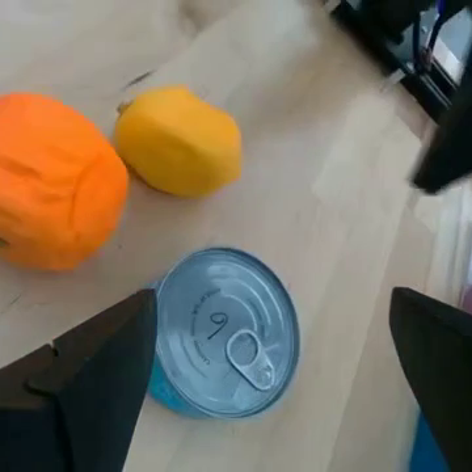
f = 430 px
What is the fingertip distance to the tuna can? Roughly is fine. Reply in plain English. Looks like 109 mm.
